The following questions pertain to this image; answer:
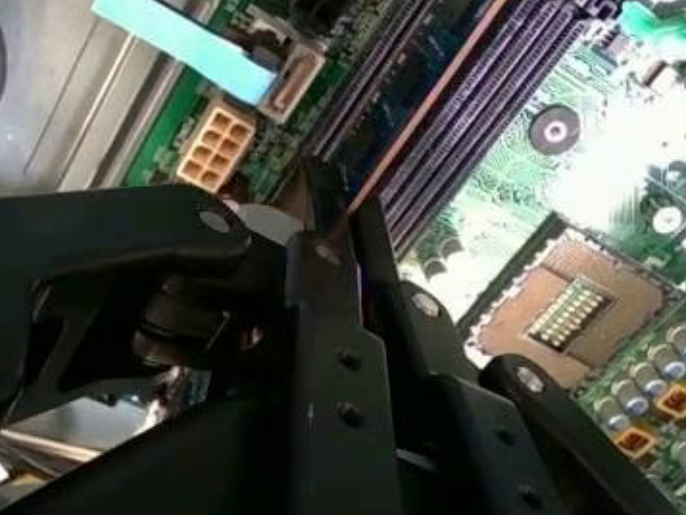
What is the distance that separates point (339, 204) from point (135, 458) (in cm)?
7.8

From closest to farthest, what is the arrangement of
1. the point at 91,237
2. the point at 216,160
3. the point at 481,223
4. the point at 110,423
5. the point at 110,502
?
the point at 110,502 → the point at 91,237 → the point at 216,160 → the point at 481,223 → the point at 110,423

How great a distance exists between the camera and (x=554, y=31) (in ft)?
0.525

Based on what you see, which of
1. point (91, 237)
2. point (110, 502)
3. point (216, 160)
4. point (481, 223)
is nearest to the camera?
point (110, 502)

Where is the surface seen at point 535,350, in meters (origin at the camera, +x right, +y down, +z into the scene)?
(0.052, 0.025, 0.211)

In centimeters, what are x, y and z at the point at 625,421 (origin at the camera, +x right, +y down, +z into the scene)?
(8.0, 4.6, 22.1)

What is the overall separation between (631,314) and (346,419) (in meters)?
0.145

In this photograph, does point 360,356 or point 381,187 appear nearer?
point 360,356

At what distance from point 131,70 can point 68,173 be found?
0.106ft

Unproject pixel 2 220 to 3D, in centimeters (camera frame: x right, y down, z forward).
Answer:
(-3.9, -0.4, 8.5)

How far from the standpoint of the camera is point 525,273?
197 millimetres

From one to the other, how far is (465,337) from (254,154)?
0.077 meters

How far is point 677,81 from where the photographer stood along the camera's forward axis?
175 millimetres

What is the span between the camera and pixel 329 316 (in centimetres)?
10.2

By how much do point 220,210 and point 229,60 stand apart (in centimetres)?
3.7

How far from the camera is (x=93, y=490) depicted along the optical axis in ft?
0.220

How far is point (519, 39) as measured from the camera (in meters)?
0.160

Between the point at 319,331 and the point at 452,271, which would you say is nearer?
the point at 319,331

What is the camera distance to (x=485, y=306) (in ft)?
0.665

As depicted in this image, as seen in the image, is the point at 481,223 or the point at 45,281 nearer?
the point at 45,281

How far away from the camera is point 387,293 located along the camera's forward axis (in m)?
0.129

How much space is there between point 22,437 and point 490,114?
0.163m

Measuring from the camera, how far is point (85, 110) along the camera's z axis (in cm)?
17.9
